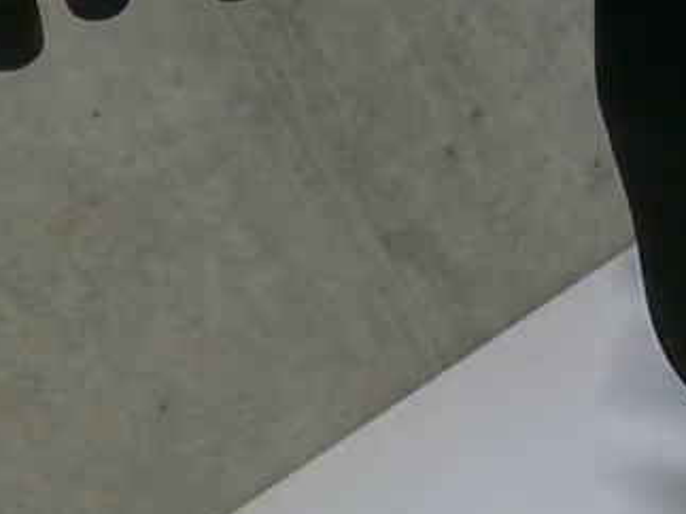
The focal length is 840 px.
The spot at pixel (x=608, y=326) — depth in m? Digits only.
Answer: 0.596
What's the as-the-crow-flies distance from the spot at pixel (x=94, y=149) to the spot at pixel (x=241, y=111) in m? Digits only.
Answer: 0.117
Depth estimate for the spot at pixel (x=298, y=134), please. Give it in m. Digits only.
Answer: 0.669
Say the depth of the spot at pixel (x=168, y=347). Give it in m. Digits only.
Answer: 0.632
